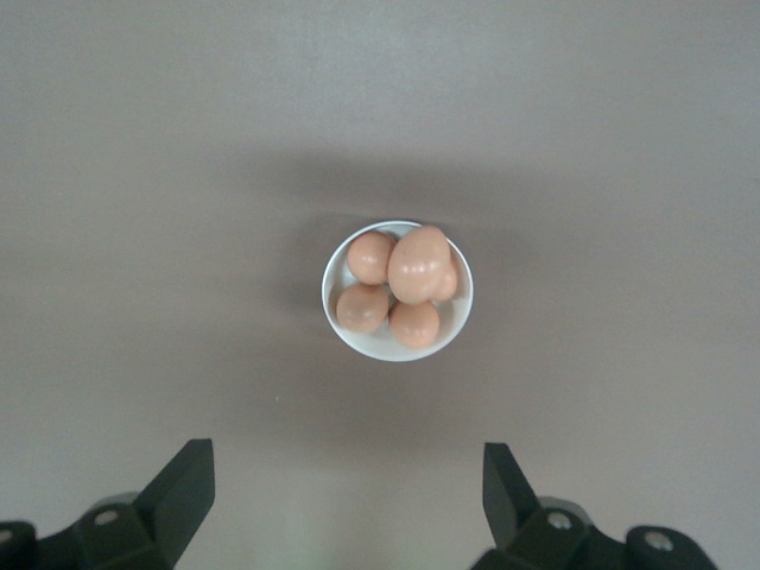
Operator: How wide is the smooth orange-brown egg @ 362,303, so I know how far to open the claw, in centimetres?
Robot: Close to 4.1 cm.
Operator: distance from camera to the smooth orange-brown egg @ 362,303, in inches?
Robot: I'd estimate 14.3 in.
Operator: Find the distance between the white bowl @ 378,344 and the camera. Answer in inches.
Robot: 15.2 in from the camera.
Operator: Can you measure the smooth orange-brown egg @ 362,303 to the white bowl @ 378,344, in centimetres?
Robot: About 4.4 cm.
